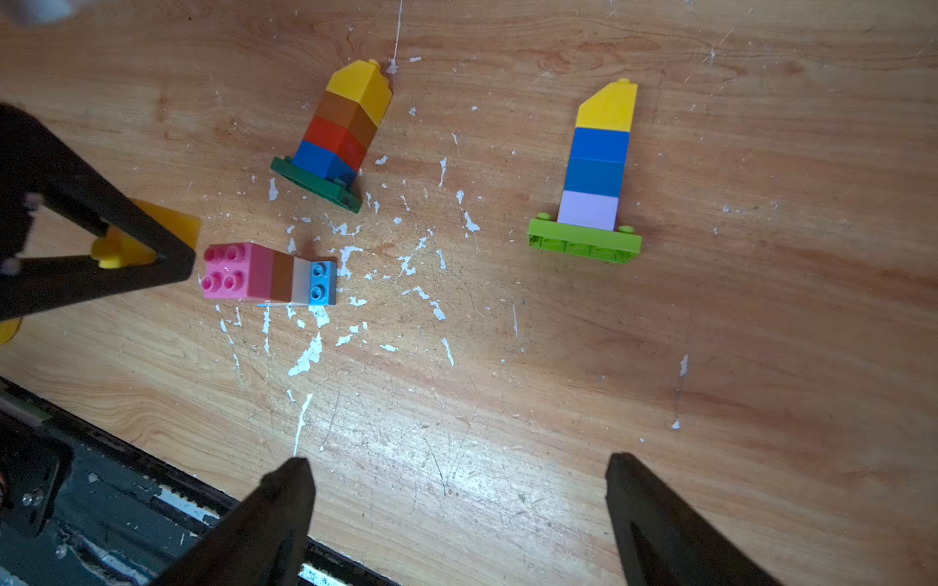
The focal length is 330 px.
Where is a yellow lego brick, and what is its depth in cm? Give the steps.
Pixel: (607, 111)
Endpoints: (585, 101), (634, 106)
Apparent span = sqrt((634 - 585)^2 + (106 - 101)^2) = 49 px
Physical span: about 2.9 cm
Depth = focal length * physical span / apparent span = 330 * 2.9 / 49 = 19.5 cm
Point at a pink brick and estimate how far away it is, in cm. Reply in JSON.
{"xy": [239, 265], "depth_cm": 20.0}
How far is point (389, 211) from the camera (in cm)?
25.9
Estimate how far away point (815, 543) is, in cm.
17.9
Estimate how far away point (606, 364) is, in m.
0.212
